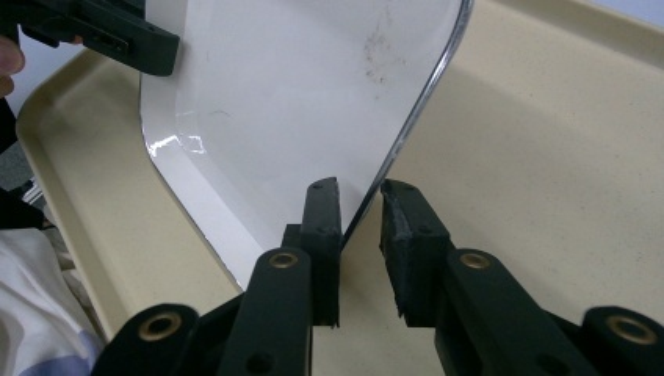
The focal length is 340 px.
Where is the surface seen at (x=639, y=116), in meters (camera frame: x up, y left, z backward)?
(0.030, -0.130, -0.143)

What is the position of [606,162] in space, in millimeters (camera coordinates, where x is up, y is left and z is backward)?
(10, -114, -139)

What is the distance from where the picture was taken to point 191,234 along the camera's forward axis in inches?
6.94

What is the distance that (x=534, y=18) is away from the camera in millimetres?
174

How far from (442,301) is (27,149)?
0.876 ft

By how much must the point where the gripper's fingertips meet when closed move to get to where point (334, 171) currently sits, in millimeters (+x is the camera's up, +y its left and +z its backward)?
(12, 8, 0)

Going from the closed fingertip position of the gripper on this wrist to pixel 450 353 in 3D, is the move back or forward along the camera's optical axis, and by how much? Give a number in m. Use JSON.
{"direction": "back", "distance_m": 0.043}

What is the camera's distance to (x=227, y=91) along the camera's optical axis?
166mm

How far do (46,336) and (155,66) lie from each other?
0.193 metres

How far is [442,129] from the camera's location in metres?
0.164

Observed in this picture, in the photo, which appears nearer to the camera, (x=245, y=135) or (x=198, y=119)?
(x=245, y=135)

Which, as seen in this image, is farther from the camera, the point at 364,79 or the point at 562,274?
the point at 562,274

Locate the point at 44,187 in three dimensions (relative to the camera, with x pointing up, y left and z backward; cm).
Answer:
(0.0, 16.9, -19.9)

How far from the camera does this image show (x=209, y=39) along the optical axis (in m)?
0.168

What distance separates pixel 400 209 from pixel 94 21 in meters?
0.166

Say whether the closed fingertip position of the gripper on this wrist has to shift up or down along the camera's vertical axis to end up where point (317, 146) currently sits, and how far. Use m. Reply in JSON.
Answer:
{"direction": "up", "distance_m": 0.021}

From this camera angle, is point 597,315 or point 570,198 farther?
point 570,198

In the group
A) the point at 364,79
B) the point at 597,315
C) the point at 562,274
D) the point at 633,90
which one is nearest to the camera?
the point at 597,315

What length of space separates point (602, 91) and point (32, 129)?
1.112 feet

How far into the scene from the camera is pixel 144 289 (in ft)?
0.560

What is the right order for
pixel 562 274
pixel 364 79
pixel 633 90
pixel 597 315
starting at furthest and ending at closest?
1. pixel 633 90
2. pixel 562 274
3. pixel 364 79
4. pixel 597 315

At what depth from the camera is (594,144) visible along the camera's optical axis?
0.143 m

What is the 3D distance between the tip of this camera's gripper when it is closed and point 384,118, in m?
0.032

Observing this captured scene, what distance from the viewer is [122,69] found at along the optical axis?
246mm

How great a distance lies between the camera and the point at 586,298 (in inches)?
4.84

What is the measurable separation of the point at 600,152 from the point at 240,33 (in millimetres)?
165
